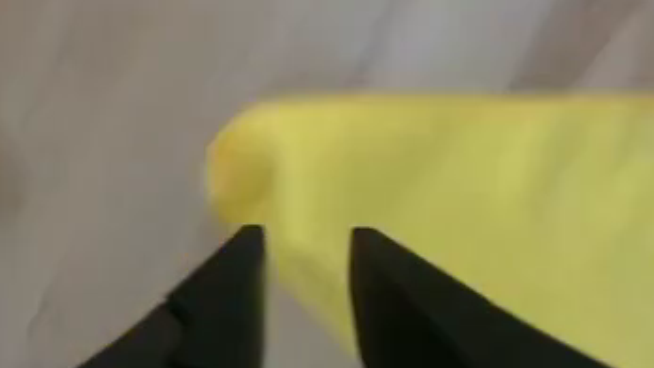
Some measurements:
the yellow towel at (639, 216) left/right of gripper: right
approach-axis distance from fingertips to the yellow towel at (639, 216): 12 centimetres
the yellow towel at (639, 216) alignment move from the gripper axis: 14 centimetres to the right, 5 centimetres down
